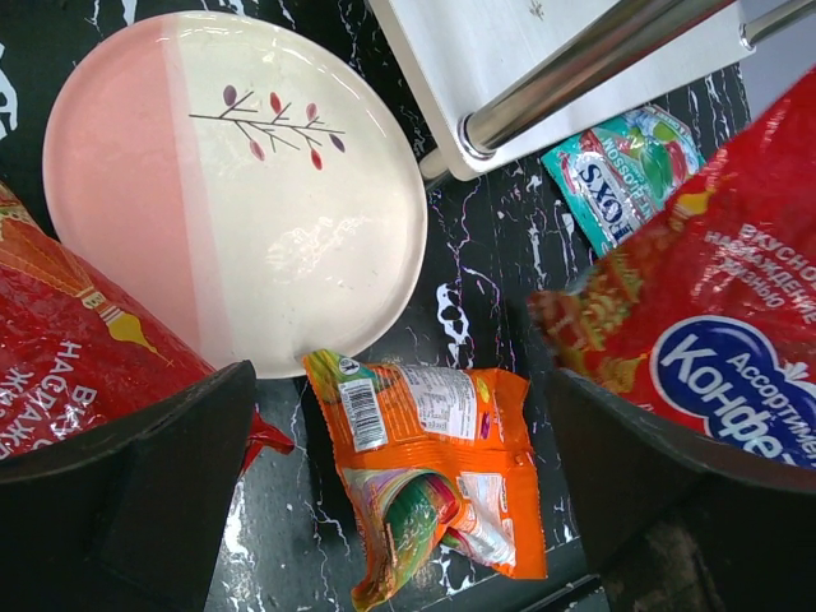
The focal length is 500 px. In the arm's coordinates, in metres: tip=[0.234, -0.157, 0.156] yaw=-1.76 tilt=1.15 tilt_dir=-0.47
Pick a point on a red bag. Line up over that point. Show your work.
Red bag: at (86, 357)
Where the gripper would land: (263, 391)
Gap right in the image ≈ -0.083 m
Gap up in the image ≈ 0.007 m
Image right, in the arm's axes = (cos(yaw), sin(yaw)) = (cos(-1.76), sin(-1.76)) = (-0.188, -0.982)
Image up, in the arm's axes = (-sin(yaw), cos(yaw)) = (0.982, -0.188)
Move = gap right × image right + gap up × image up = -0.083 × (-0.188, -0.982) + 0.007 × (0.982, -0.188) = (0.022, 0.080) m
Goal = tip + move = (0.234, -0.157) + (0.022, 0.080) = (0.256, -0.077) m
Distance to move = √(0.022² + 0.080²) = 0.083 m
Already lined up (within 0.02 m)? 0.083 ≥ 0.02, so no
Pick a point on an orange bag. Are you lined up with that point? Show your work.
Orange bag: at (431, 440)
Where the gripper would land: (263, 391)
Gap right in the image ≈ 0.074 m
Gap up in the image ≈ -0.025 m
Image right, in the arm's axes = (cos(yaw), sin(yaw)) = (cos(-1.76), sin(-1.76)) = (-0.188, -0.982)
Image up, in the arm's axes = (-sin(yaw), cos(yaw)) = (0.982, -0.188)
Move = gap right × image right + gap up × image up = 0.074 × (-0.188, -0.982) + (-0.025) × (0.982, -0.188) = (-0.038, -0.068) m
Goal = tip + move = (0.234, -0.157) + (-0.038, -0.068) = (0.196, -0.225) m
Distance to move = √((-0.038)² + (-0.068)²) = 0.078 m
Lined up (within 0.02 m)? 0.078 ≥ 0.02, so no
